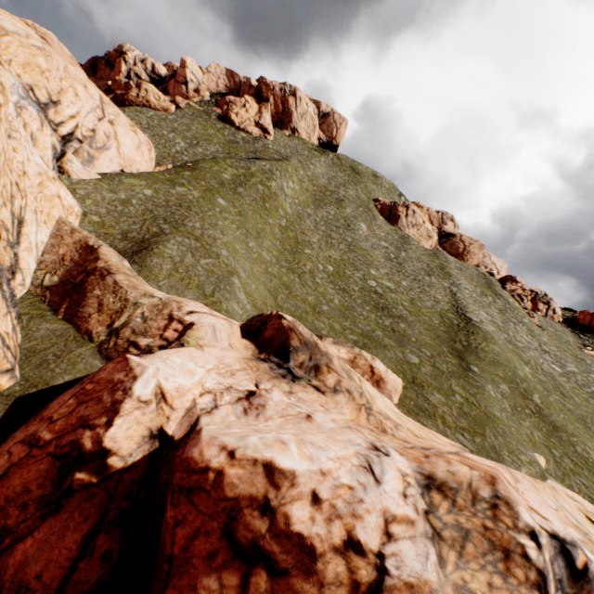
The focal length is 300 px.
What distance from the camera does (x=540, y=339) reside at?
43.0 m

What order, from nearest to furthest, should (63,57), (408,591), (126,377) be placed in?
(408,591) < (126,377) < (63,57)

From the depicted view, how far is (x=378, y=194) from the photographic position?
246ft

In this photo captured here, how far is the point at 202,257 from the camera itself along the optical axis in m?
22.3

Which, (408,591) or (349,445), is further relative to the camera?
(349,445)

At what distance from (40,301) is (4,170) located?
6409 mm

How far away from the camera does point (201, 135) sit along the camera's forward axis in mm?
56969

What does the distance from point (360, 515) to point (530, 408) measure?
25708 millimetres

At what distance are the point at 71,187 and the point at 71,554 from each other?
2397cm

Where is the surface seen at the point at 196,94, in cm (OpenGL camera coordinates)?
(-2342, 4716, -6906)

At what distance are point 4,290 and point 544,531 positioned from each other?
2096 centimetres

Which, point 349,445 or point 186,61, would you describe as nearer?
point 349,445

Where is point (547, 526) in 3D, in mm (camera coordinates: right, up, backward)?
(7317, -6719, -8688)

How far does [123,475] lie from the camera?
8672 millimetres

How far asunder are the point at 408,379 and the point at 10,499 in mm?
22772

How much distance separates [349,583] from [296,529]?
1.56 metres

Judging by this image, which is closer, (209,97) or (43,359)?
(43,359)

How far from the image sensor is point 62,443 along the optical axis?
8898 millimetres

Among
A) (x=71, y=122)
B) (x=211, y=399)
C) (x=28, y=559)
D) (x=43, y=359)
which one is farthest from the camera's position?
(x=71, y=122)

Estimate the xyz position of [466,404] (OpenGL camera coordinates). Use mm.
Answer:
(12903, -8166, -22625)

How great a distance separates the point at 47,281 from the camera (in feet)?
53.7

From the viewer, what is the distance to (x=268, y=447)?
7750 millimetres

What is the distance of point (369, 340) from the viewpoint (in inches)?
1057
